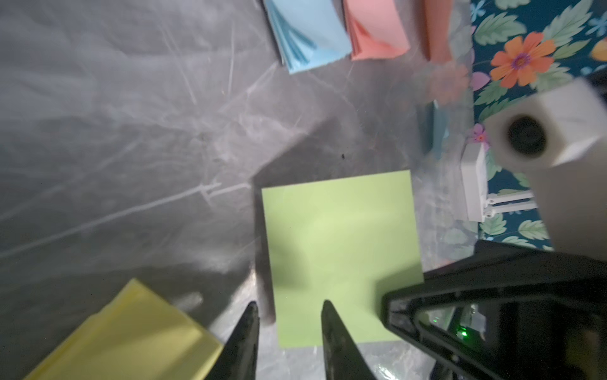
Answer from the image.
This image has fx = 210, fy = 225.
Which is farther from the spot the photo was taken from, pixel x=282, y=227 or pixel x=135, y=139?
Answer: pixel x=282, y=227
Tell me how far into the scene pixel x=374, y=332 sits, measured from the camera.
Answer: about 0.099 m
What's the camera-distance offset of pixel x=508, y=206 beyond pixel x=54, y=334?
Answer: about 0.332 m
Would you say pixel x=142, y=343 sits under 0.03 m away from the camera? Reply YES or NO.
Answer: NO
